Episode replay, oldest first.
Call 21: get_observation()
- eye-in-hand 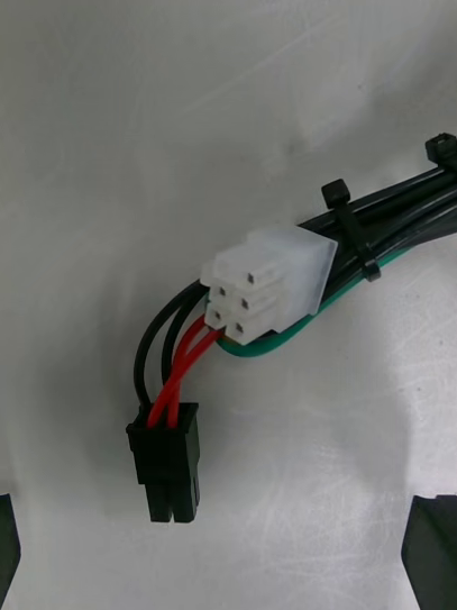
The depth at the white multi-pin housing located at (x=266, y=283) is 6.4 cm.
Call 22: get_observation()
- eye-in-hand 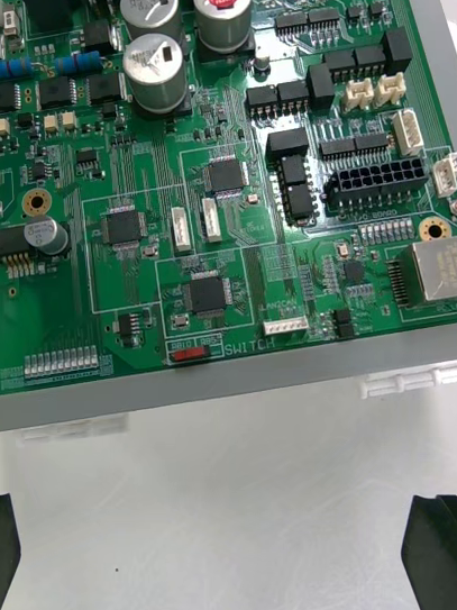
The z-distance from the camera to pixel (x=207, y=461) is 27.4 cm.
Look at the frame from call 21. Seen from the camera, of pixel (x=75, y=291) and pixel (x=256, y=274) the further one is pixel (x=75, y=291).
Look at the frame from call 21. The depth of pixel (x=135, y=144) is 9.0 cm.
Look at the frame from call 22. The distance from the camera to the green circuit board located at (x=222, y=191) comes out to 13.4 cm.
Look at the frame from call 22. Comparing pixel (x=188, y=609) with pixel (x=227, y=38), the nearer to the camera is pixel (x=227, y=38).
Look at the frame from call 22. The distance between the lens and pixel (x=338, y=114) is 13.8 cm.
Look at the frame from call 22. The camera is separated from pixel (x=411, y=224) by 13.2 cm.
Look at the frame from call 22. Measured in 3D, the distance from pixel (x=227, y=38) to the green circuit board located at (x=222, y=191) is 4.9 cm.
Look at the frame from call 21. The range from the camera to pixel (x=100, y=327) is 10.0 cm.
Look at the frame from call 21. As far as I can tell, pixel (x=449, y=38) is 8.8 cm from the camera.
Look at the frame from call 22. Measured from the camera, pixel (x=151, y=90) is 12.6 cm away.
